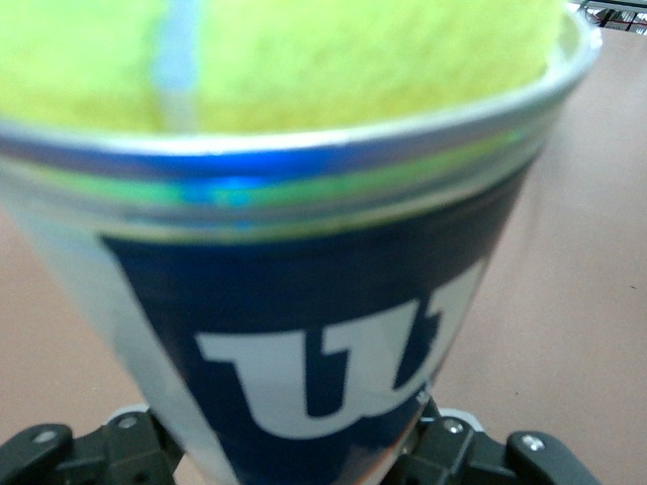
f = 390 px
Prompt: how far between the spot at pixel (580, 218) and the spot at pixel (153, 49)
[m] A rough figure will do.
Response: around 0.41 m

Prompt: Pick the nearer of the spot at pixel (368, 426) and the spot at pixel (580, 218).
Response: the spot at pixel (368, 426)

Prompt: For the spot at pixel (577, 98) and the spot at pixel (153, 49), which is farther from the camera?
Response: the spot at pixel (577, 98)

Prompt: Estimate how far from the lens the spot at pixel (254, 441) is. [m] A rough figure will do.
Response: around 0.06 m

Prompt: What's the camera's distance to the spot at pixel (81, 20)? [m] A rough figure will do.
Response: around 0.07 m

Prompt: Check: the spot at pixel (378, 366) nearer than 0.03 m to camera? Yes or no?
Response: no

